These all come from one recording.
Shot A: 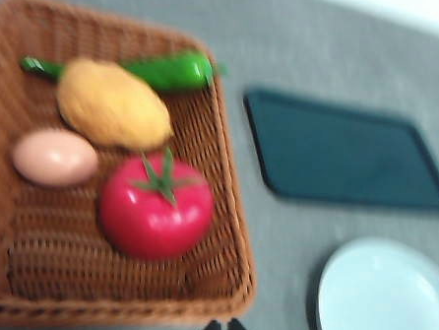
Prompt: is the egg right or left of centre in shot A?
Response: Left

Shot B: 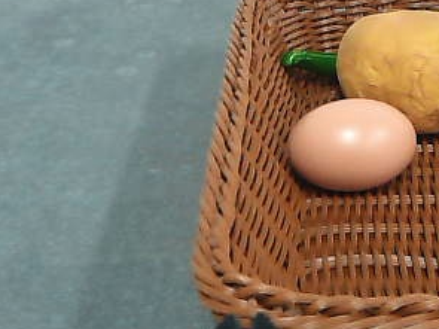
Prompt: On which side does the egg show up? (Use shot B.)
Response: Right

